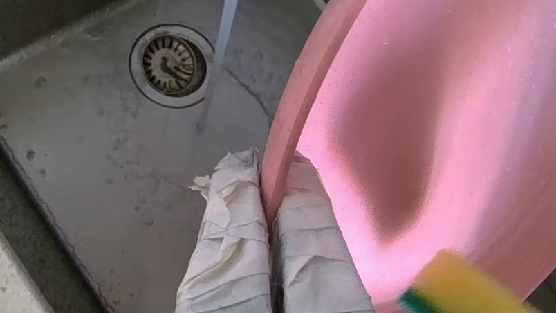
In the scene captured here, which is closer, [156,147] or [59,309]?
[59,309]

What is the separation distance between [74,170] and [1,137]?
0.09 m

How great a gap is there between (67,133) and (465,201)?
432 mm

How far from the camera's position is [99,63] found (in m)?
0.53

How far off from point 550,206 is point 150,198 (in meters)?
0.40

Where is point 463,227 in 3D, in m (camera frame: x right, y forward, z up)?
(0.083, 0.216, -0.033)

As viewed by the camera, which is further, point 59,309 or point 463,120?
point 59,309

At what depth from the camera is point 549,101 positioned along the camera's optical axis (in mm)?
208

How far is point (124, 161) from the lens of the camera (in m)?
0.51

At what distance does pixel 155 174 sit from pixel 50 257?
0.17m

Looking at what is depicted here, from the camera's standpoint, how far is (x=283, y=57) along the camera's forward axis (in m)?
0.63

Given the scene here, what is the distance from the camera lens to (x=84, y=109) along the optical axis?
0.51 m

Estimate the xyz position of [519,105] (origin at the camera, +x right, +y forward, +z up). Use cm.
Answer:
(9.9, 20.5, 2.1)

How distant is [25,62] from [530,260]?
1.693 ft

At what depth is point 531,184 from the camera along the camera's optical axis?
0.718 feet

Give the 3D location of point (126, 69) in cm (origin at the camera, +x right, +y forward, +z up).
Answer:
(-18.6, 54.5, 10.6)

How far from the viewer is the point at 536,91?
20.5cm

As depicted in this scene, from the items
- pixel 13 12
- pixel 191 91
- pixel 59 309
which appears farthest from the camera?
pixel 191 91

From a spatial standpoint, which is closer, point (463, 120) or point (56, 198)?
point (463, 120)

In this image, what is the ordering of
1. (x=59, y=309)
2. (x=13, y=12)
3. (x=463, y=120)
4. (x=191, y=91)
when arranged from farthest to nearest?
1. (x=191, y=91)
2. (x=13, y=12)
3. (x=59, y=309)
4. (x=463, y=120)

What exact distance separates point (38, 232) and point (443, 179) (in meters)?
0.35

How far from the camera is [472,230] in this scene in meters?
0.22

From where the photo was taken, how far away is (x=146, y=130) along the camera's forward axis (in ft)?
1.75
